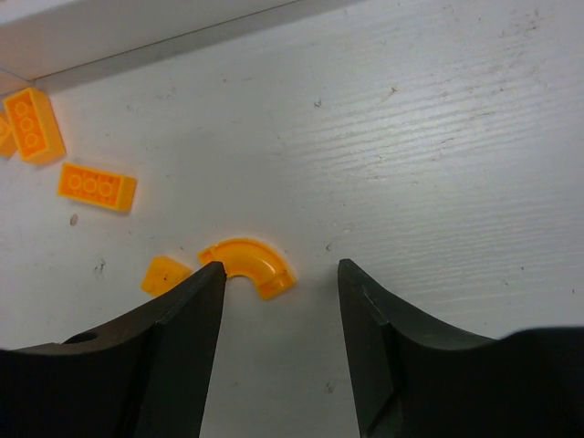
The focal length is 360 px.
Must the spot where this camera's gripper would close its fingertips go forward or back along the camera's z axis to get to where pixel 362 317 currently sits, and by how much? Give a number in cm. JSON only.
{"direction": "back", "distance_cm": 5.1}

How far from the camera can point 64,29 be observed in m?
0.136

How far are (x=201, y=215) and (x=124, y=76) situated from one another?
7.7 cm

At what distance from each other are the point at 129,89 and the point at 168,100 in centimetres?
2.1

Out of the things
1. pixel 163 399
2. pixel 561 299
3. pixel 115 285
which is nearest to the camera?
pixel 163 399

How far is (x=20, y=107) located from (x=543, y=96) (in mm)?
231

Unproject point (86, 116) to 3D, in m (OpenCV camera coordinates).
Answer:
(-0.101, -0.051, 0.173)

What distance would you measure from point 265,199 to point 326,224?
0.029 m

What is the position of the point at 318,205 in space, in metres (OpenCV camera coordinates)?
(0.010, -0.007, 0.157)

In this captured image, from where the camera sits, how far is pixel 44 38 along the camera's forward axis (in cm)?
13.9

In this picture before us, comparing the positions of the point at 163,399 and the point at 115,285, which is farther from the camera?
the point at 115,285

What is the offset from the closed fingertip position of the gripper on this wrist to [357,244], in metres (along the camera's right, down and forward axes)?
(0.032, -0.010, 0.005)

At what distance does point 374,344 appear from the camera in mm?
85

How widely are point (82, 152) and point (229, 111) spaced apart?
7.6 centimetres

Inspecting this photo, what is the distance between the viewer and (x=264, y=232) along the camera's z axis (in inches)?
6.31

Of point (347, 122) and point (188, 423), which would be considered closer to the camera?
point (188, 423)

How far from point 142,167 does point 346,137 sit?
0.312ft

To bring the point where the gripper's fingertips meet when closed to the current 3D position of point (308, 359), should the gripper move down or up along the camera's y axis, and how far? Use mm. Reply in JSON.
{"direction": "down", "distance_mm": 41}

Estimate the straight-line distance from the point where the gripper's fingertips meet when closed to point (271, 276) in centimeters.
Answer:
1.0

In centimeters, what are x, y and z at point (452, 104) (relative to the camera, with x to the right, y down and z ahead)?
(6.6, -4.9, 15.0)

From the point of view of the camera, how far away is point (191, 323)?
0.102m

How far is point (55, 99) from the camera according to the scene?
6.92 inches

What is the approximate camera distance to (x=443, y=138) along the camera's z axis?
15.0cm

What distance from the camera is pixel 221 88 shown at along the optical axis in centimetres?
16.4

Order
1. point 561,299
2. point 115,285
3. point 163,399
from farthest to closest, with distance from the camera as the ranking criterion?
point 115,285 > point 561,299 > point 163,399

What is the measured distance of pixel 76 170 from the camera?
166mm

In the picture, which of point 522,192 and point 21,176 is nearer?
point 522,192
